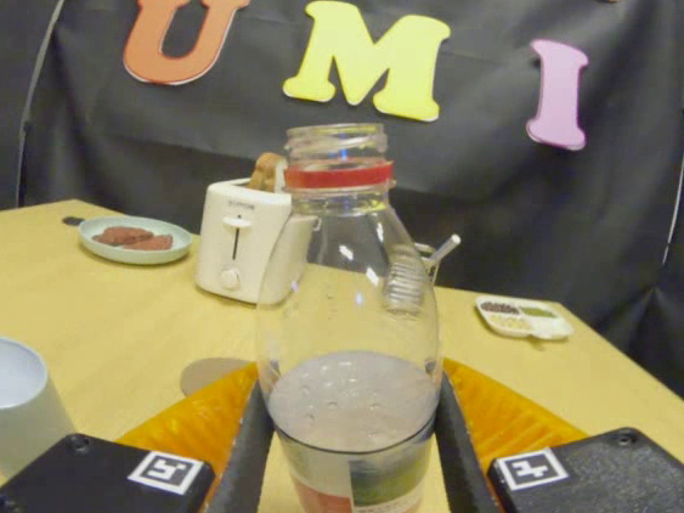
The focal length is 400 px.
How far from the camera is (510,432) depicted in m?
0.093

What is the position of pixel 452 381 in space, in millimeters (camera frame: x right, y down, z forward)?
(37, 50, 127)

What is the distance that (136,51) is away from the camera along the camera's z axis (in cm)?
79.4

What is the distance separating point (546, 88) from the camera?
2.454 feet

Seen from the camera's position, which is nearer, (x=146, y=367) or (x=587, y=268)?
(x=146, y=367)

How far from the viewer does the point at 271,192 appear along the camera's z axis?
543mm

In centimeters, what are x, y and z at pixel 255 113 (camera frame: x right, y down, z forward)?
(-19.0, -35.0, 79.7)

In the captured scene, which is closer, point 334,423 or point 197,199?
point 334,423

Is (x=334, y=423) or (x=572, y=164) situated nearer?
(x=334, y=423)

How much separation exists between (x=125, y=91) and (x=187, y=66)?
18.5 centimetres

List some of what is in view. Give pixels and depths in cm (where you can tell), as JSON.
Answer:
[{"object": "small divided dish", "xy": [524, 316], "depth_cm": 56.8}, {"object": "grey round disc", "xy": [210, 373]}, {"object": "white toaster", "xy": [242, 238], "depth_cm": 49.6}, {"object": "orange mat", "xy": [514, 421], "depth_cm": 9.7}, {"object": "bottle", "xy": [350, 328], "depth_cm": 10.3}, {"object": "small plate", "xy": [136, 240], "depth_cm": 61.5}]

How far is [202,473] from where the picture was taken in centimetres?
7.3

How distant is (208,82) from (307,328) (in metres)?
0.887

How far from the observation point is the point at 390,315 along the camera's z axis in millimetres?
104

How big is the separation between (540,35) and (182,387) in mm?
1044

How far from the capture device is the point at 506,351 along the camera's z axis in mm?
469

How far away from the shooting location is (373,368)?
0.340ft

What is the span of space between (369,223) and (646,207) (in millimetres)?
1020
